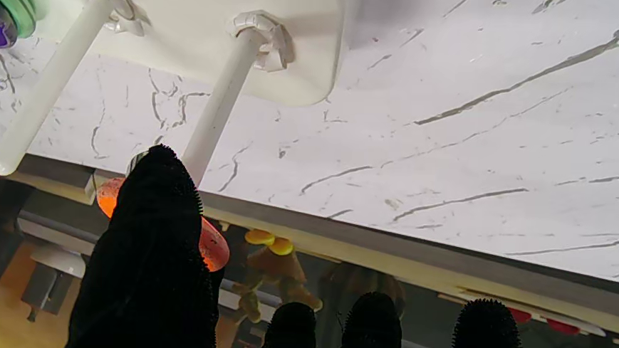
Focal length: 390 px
Measured from the camera, the point at (212, 183) is 17.3 inches away.
The direct distance between the point at (45, 48) and the point at (312, 235) works out to 18.2 inches.
The point at (286, 215) is at a depth of 26.5 inches.
The estimated depth of the point at (45, 48) from the camera is 11.8 inches.
The point at (459, 22) appears at a camera distance of 6.8 inches.
The distance between the lens and the point at (268, 149) is 12.7 inches.
From the viewpoint of this photo, the point at (95, 212) is 30.8 inches away.
